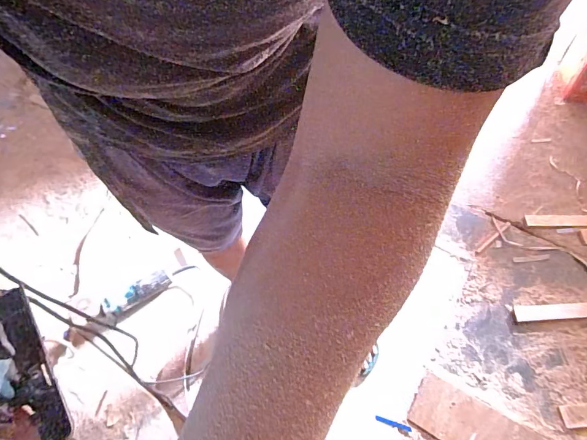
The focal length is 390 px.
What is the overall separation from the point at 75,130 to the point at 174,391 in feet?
2.705

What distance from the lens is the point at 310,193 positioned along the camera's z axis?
0.595ft

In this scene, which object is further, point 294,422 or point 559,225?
point 559,225

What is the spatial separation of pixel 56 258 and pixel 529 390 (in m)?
1.443

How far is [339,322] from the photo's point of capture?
0.542 feet

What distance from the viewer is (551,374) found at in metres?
0.944

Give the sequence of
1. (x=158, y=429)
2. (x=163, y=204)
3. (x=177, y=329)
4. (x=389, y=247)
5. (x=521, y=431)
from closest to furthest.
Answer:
(x=389, y=247) → (x=163, y=204) → (x=521, y=431) → (x=158, y=429) → (x=177, y=329)

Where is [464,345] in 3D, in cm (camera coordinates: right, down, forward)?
(47.2, 34.6, 103.1)

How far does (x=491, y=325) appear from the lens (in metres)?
1.049

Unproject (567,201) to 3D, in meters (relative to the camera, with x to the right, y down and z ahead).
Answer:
(0.924, -0.064, 1.235)

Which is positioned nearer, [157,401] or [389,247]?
[389,247]

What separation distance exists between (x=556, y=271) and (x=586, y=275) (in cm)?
8.5

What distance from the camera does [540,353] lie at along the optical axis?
3.217 feet

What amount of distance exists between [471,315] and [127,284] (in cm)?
98.9

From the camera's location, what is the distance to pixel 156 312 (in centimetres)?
115.9

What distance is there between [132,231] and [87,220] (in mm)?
226

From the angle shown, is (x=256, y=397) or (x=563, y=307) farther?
(x=563, y=307)

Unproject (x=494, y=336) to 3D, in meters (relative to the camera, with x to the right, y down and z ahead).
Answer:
(0.559, 0.324, 1.031)

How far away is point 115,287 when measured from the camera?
115.2 cm

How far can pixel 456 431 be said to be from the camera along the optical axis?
35.46 inches

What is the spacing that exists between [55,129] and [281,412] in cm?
185.1

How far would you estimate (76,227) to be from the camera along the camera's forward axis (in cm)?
141.4

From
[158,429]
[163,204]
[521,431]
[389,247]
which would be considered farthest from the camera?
[158,429]
